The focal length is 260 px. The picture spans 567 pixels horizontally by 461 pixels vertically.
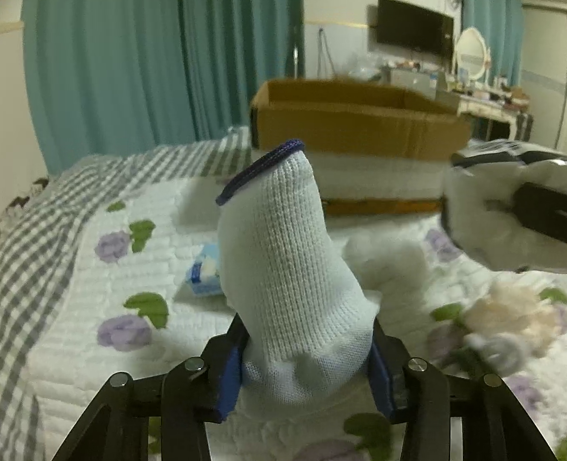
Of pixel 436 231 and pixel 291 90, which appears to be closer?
pixel 436 231

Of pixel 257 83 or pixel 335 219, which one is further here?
pixel 257 83

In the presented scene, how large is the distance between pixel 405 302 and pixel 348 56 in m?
1.992

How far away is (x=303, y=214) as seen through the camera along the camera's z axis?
0.081 metres

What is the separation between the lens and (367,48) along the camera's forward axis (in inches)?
60.83

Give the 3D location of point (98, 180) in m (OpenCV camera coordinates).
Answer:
(-0.338, -0.095, 0.387)

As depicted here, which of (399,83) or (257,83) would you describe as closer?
(399,83)

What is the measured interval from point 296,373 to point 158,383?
5.0 centimetres

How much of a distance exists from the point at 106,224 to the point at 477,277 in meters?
0.402

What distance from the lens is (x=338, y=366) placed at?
0.084 metres

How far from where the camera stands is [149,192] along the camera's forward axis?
0.298 metres

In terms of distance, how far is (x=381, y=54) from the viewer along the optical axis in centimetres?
156.1

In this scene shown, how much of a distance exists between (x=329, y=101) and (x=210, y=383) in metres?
0.372

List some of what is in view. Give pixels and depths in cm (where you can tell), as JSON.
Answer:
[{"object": "checked blanket", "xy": [8, 260]}, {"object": "white sock", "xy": [283, 268], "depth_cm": 8.3}, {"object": "small blue tissue packet", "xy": [206, 272], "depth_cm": 18.1}]

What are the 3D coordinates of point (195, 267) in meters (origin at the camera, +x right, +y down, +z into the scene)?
(-0.066, 0.026, 0.186)

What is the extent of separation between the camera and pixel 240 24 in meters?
1.472

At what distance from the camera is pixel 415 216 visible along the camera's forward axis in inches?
10.51

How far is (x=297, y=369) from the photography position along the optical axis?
8.6cm
